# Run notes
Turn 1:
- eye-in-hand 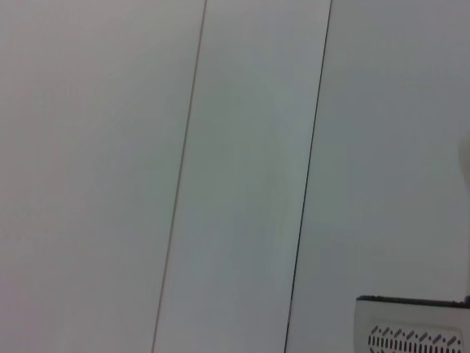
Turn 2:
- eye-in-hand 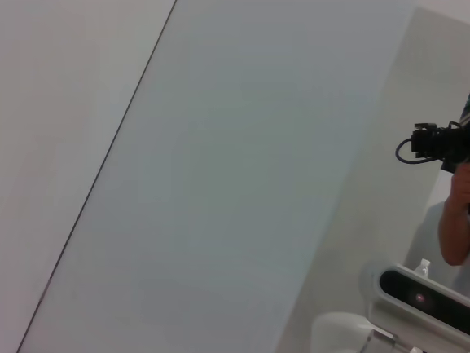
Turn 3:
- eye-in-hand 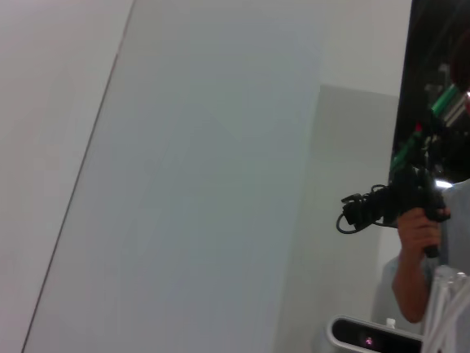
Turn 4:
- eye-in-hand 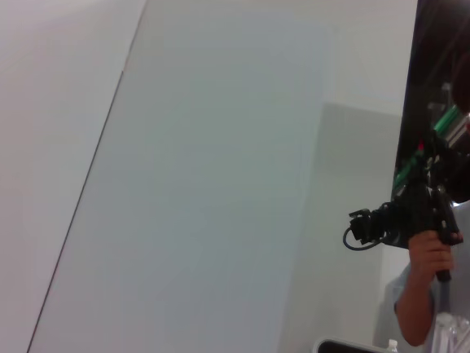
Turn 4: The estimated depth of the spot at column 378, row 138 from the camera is 209cm.
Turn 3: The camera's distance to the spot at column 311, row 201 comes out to 190cm.
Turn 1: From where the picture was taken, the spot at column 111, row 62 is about 50cm away.
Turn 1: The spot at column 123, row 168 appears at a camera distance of 52cm.
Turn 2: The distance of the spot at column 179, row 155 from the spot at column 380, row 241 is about 109cm.
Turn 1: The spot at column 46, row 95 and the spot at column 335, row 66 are 64cm apart.
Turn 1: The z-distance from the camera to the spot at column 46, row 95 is 44cm.
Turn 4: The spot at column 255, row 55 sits 99cm from the camera.
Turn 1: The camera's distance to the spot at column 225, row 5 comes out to 68cm.
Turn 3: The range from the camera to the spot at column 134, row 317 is 79cm.
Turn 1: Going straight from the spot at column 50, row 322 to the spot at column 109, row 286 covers 7cm.
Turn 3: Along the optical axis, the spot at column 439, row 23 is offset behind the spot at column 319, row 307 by 192cm.
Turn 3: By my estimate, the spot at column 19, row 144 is 68cm from the camera.
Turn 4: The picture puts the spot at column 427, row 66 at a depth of 387cm.
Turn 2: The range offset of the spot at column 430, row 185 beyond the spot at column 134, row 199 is 92cm.
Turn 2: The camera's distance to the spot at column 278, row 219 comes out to 82cm.
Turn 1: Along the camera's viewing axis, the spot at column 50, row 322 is 46cm out.
